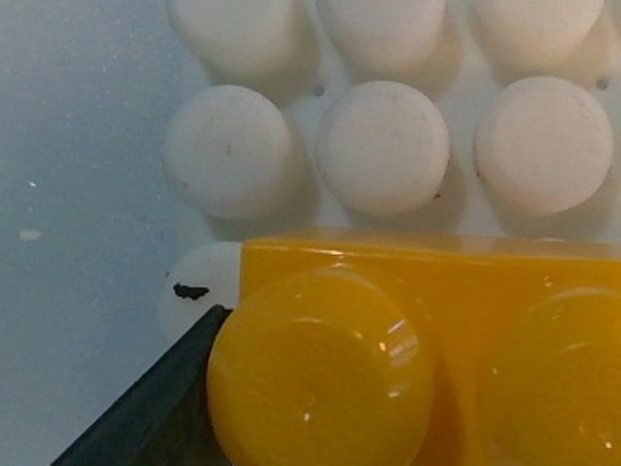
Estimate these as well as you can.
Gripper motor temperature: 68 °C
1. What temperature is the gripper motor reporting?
68 °C
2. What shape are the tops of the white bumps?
The tops of the white bumps are round.
3. Which of the yellow block seen at (465, 380) and the spot at pixel (559, 115) is at the front, depth-wise?
the yellow block seen at (465, 380)
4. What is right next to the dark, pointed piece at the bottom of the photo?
A glossy block with round studs is right next to it.
5. How far from the camera would you say the spot at pixel (56, 233) is, in inches?
approximately 7.2 inches
6. What's the camera depth reading for the spot at pixel (87, 290), in inches?
approximately 7.2 inches
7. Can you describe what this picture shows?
It is a close-up of a shiny yellow-orange block with round studs over a pale surface with rows of white round studs, with a dark pointed piece at the lower left.
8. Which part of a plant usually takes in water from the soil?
The roots usually take in water from the soil.
